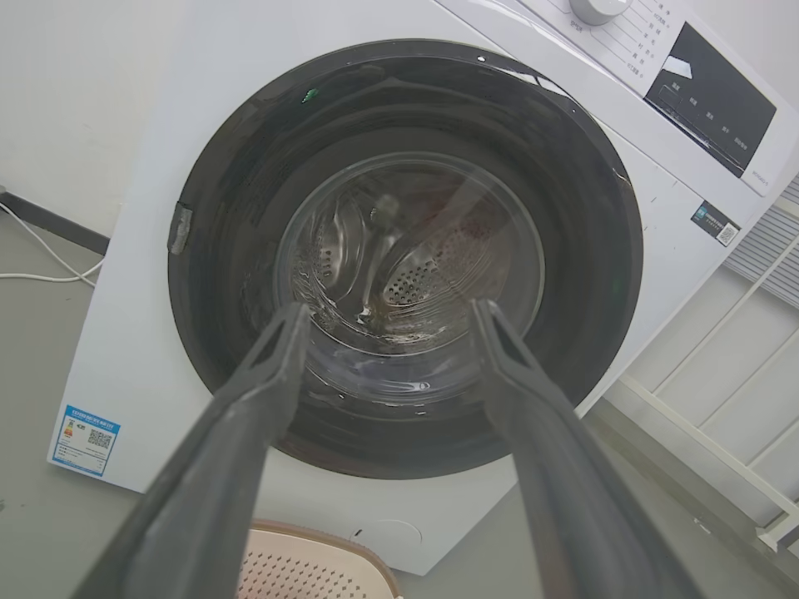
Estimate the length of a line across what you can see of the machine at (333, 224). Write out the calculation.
Real size ~ 60.7 cm
Opposite edges: (138, 164), (662, 325)
Size in pixels = sqrt((662 - 138)**2 + (325 - 164)**2) = 548 px
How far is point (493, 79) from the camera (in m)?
0.353
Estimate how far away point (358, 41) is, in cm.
36.2
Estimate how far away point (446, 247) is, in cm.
49.3
